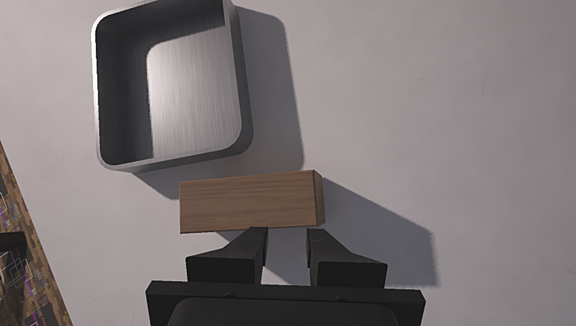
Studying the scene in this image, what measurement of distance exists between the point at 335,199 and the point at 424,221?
8.0 cm

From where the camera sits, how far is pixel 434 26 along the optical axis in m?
0.303

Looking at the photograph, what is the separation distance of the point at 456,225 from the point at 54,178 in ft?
1.434

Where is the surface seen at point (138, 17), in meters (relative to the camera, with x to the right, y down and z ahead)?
(-0.168, -0.163, 0.355)

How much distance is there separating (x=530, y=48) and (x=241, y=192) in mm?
285

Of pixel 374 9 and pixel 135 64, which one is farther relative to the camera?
pixel 135 64

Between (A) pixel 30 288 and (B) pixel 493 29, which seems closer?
(B) pixel 493 29

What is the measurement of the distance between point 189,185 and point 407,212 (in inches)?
7.66

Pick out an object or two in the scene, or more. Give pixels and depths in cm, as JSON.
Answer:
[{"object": "block", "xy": [252, 202], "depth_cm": 25.6}, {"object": "tray", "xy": [169, 85], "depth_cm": 35.4}]

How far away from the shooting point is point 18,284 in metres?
1.342

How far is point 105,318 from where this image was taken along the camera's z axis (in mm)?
337

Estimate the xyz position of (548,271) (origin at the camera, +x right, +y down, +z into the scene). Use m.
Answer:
(0.212, 0.088, 0.258)

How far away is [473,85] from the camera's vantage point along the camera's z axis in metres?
0.288

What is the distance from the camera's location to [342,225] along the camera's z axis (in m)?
0.297

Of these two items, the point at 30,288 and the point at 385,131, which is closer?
the point at 385,131

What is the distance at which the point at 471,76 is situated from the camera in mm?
290

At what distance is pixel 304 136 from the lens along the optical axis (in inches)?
12.44

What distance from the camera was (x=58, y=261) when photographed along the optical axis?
1.177ft
